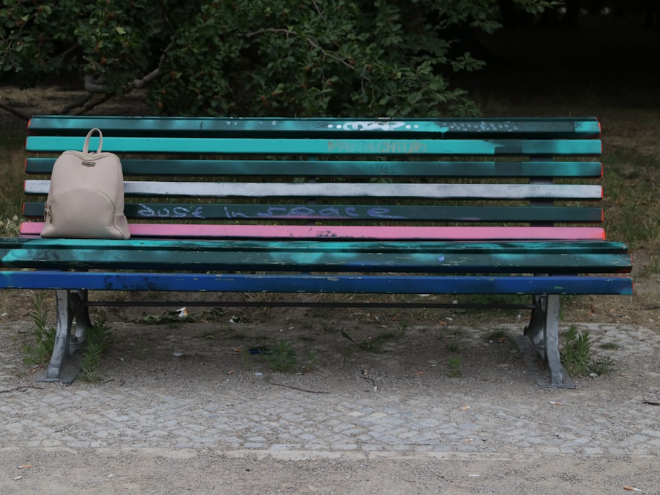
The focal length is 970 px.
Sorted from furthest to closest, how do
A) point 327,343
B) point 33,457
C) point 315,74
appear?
1. point 315,74
2. point 327,343
3. point 33,457

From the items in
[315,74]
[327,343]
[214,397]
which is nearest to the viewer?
[214,397]

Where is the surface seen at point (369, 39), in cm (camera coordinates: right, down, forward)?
(32, -171, 795)

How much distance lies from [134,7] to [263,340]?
3.64 metres

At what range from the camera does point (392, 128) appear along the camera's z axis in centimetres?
472

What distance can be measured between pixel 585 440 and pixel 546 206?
52.0 inches

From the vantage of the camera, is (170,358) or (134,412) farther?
(170,358)

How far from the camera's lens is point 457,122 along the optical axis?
4730 millimetres

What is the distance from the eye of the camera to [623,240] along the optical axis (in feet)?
21.7

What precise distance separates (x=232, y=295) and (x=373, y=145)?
60.8 inches

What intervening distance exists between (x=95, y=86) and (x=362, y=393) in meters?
5.82

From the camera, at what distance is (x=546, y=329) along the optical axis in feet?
14.5

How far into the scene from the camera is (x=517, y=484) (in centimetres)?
334

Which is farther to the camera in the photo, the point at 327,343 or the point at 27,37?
the point at 27,37

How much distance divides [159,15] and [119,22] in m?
0.71

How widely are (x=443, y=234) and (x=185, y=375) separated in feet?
4.50

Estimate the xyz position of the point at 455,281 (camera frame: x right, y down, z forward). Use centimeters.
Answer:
(53, 14, 408)

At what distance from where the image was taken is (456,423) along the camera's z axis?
3883 millimetres

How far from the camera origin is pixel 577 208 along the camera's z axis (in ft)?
15.1

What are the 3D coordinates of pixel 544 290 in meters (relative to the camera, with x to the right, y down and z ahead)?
(0.91, 0.18, 4.11)

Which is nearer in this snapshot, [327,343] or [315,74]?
[327,343]

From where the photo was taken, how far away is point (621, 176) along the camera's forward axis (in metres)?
8.63

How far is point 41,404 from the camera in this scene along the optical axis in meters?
4.05
